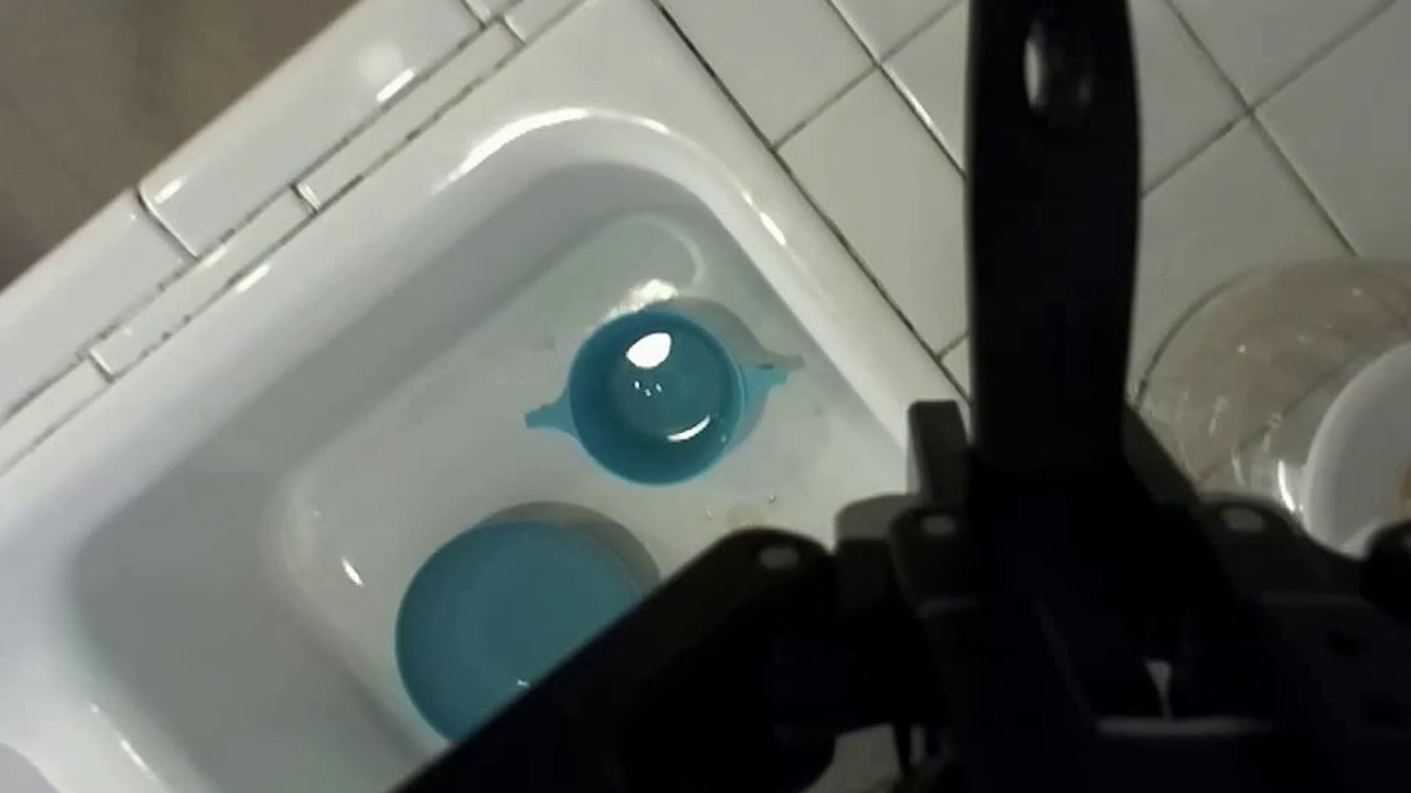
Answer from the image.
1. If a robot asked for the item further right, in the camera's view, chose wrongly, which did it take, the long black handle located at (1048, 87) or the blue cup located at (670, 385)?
the blue cup
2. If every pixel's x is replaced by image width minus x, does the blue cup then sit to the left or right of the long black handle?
right
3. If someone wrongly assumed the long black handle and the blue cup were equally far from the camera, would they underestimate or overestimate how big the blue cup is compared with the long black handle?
underestimate
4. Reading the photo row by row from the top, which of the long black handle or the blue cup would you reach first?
the long black handle
